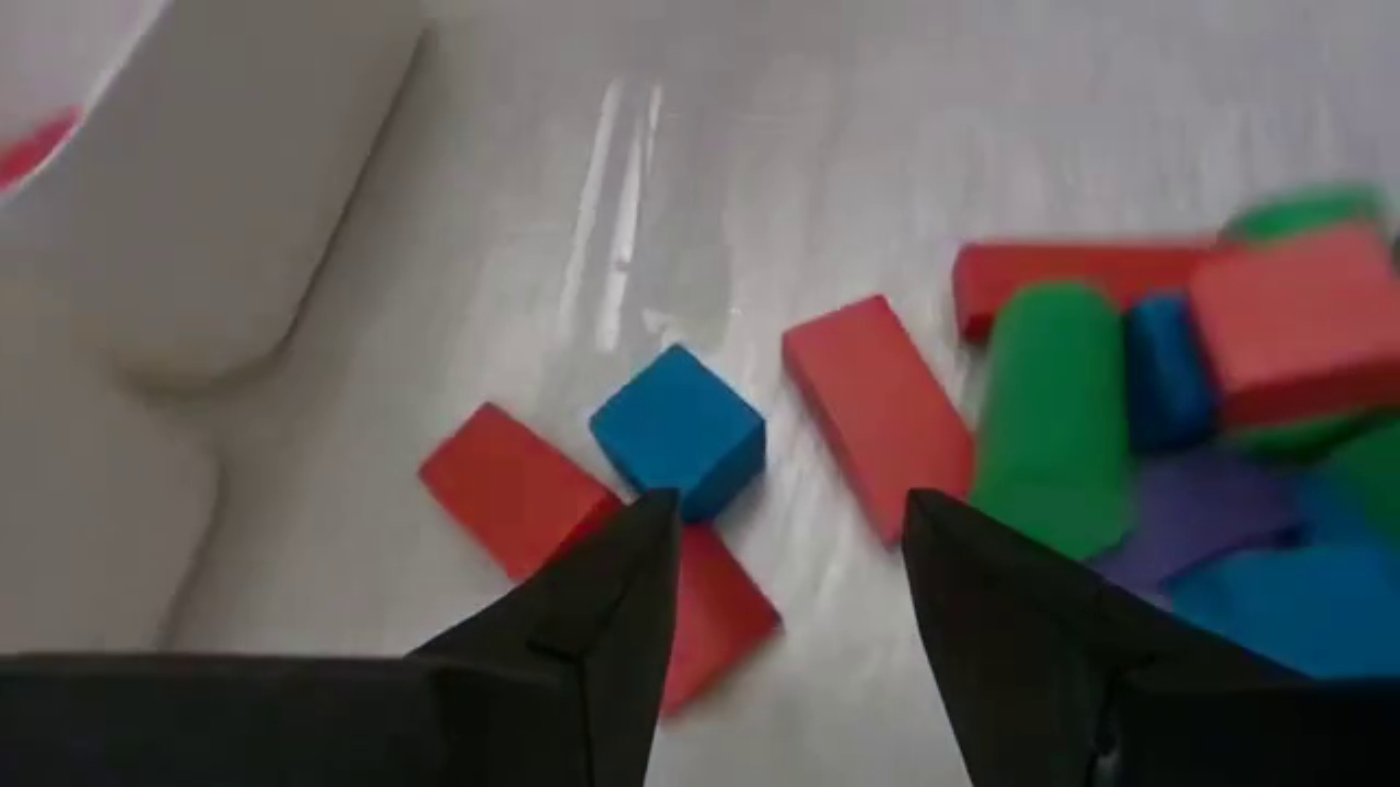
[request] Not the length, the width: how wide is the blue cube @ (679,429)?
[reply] 1.5 in
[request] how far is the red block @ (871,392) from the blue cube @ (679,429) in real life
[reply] 2.0 in
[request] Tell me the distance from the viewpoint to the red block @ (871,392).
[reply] 7.0 in
